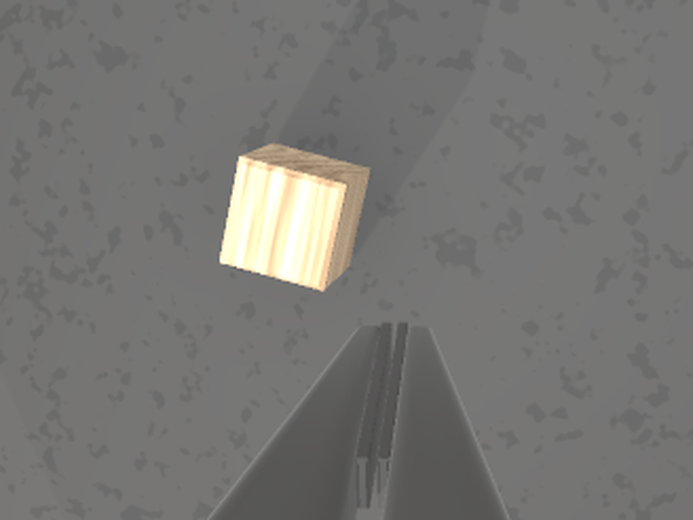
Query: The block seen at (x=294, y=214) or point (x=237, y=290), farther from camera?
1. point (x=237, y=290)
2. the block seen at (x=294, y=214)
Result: 1
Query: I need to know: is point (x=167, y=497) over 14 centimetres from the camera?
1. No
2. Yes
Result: 2
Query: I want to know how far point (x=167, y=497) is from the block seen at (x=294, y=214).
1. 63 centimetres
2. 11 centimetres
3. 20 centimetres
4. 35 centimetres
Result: 2
